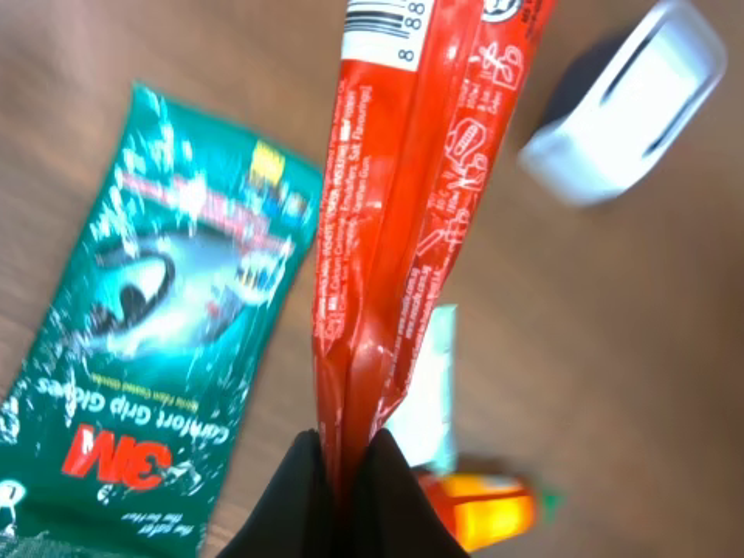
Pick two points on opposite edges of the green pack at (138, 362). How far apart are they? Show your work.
True span ≈ 12.8 cm
Edges: (44, 322), (242, 406)
Span in the image = √((242 − 44)² + (406 − 322)²) = 215 px
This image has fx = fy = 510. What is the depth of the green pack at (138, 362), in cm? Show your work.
Depth = focal length × true span ÷ span in the image = 510 × 12.8 ÷ 215 = 30.4 cm
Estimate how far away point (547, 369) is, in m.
0.45
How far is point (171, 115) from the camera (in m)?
0.32
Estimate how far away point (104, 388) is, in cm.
29.7
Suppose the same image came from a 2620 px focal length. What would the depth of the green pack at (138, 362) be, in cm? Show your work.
Depth = focal length × true span ÷ span in the image = 2620 × 12.8 ÷ 215 = 156.0 cm
